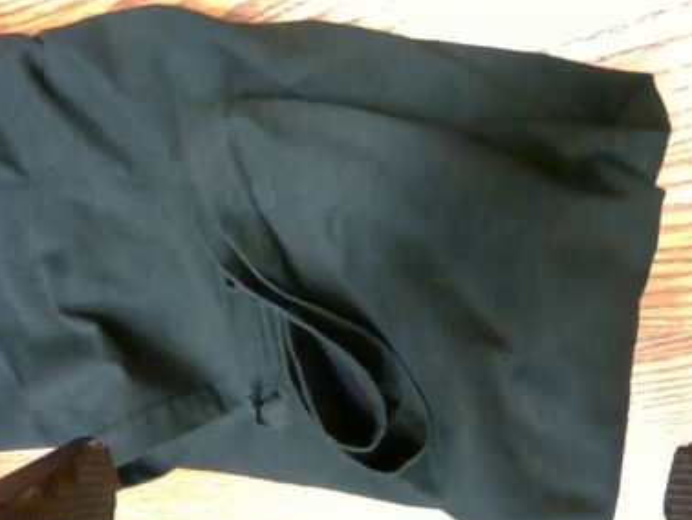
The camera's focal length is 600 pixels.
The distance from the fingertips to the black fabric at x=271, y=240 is 18.0 centimeters.
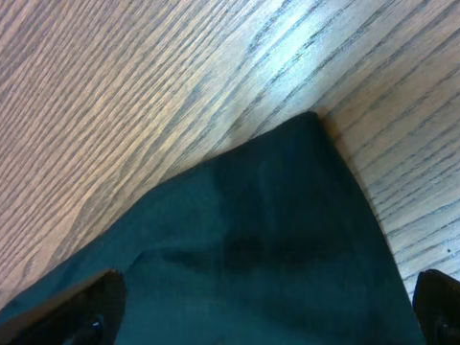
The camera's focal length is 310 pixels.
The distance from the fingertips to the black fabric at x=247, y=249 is 8.9 centimeters.
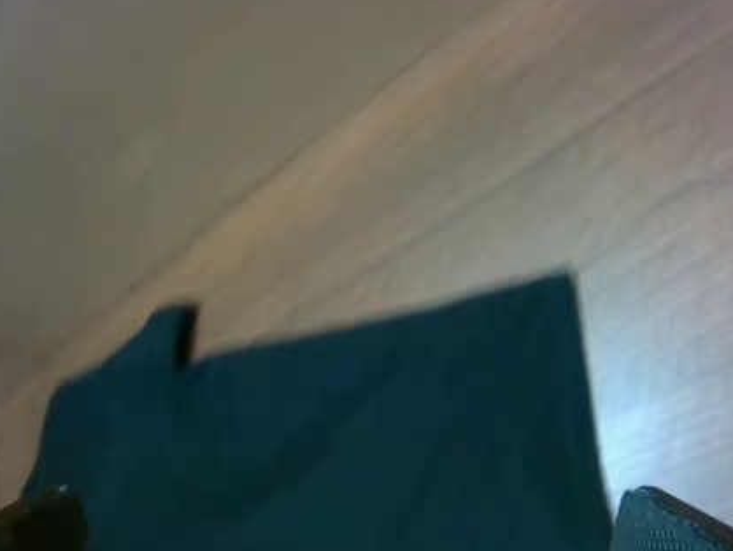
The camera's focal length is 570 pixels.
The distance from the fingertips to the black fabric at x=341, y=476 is 37.5 centimeters.
